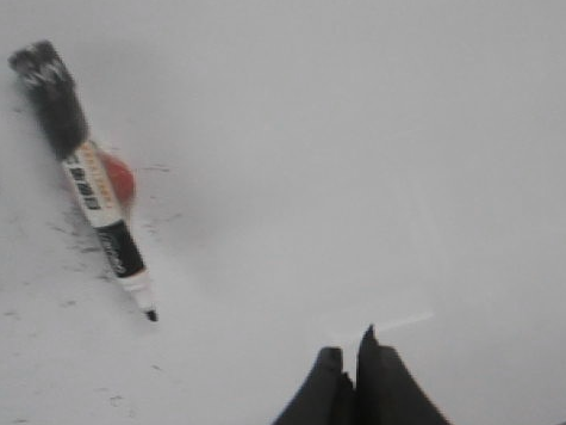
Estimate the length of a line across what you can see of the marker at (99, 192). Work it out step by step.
True size ≈ 13.2 cm
Opposite edges: (28, 46), (154, 304)
Size in pixels = √((154 − 28)² + (304 − 46)²) = 287 px
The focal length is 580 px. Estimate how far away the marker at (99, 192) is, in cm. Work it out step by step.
Distance from the camera = focal length × true size / size in pixels = 580 × 13.2 / 287 = 26.7 cm
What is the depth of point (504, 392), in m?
0.43
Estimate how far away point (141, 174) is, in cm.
29.8
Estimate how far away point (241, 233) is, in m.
0.33
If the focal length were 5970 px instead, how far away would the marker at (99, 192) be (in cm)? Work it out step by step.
Distance from the camera = focal length × true size / size in pixels = 5970 × 13.2 / 287 = 274.6 cm
